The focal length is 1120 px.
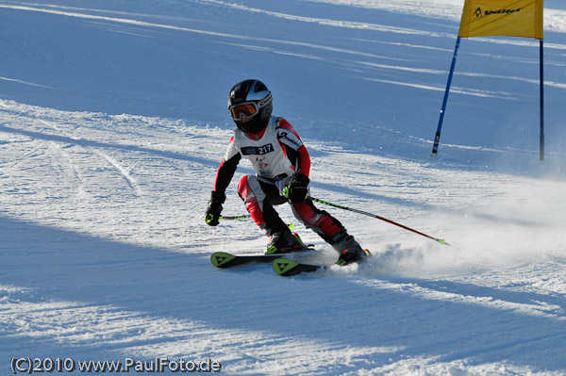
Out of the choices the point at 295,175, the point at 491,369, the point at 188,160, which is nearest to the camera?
the point at 491,369

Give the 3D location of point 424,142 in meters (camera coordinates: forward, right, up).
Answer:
(20.83, 2.63, 0.84)

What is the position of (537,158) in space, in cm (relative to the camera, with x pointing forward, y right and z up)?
(1922, 435, 50)

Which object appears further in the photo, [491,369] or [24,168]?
[24,168]

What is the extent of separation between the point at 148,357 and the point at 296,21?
49393 millimetres

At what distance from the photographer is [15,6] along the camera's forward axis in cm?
4744

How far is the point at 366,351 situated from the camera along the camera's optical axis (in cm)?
621

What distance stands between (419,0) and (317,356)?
73821 millimetres

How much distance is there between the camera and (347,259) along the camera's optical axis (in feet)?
29.0

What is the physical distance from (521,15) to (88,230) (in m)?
9.81

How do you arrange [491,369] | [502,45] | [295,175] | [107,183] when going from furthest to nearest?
[502,45] > [107,183] > [295,175] > [491,369]

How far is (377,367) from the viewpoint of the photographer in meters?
5.93

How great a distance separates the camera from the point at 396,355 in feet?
20.2

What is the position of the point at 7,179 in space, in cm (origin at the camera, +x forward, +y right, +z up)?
(1360, -334, 10)

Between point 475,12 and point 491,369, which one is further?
point 475,12

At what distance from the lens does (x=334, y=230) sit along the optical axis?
29.8 ft

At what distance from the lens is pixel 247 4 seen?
6375 cm

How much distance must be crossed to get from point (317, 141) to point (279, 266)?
1156 cm

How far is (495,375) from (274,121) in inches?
150

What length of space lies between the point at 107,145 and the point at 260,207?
879 centimetres

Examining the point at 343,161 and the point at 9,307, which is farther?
the point at 343,161

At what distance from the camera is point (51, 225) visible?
10625mm

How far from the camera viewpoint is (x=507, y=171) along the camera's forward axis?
678 inches
